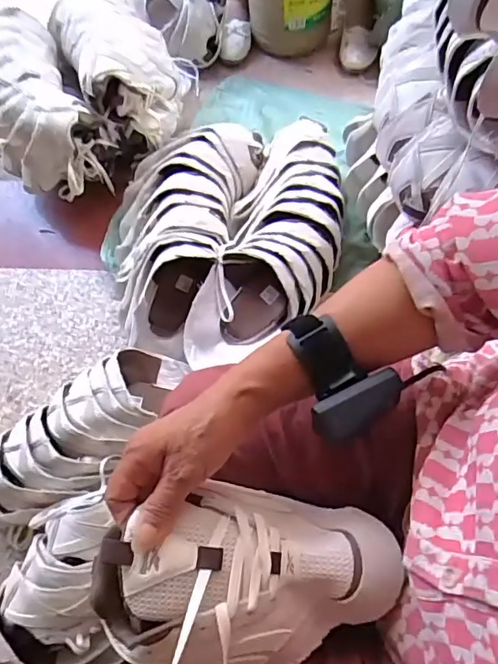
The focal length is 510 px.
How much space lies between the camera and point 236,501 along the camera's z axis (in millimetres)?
399

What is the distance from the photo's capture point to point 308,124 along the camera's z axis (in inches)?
39.20

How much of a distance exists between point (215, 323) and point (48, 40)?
0.680 meters

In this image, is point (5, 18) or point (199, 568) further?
point (5, 18)

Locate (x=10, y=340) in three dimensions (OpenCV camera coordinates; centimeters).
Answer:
(-45.8, 2.1, 99.8)

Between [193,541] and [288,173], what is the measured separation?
726 millimetres

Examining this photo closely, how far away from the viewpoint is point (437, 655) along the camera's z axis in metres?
0.320

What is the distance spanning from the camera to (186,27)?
1.292 m

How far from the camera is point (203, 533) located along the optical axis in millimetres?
365

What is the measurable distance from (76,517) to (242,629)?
41.1 cm

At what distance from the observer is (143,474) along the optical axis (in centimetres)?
36.5

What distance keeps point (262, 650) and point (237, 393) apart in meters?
0.187

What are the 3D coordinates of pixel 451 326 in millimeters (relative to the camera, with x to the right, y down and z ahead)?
(143, -2, 357)

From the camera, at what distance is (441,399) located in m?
0.420

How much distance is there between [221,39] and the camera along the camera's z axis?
1.383 metres

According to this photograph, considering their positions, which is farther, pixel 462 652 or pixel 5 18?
pixel 5 18

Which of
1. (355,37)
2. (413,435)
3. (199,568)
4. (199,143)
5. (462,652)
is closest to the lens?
(462,652)

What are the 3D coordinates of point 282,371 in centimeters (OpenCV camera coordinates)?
(2.5, 3.0, 36.3)

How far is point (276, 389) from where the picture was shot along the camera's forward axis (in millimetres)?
365

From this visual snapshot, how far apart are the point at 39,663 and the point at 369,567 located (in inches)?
21.80

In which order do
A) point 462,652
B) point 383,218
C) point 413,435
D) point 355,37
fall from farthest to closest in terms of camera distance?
point 355,37 > point 383,218 > point 413,435 > point 462,652

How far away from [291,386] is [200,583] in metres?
0.152

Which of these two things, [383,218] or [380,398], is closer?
[380,398]
